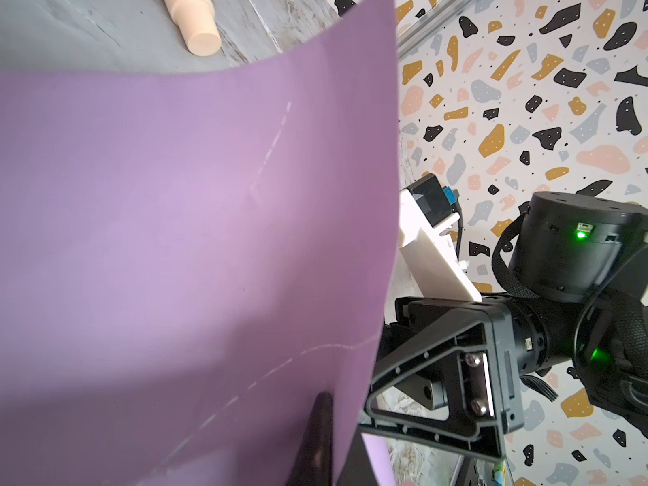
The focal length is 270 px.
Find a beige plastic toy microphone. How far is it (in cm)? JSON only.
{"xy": [193, 31], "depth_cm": 19.1}
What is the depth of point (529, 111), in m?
0.534
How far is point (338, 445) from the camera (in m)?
0.070
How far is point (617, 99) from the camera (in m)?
0.469
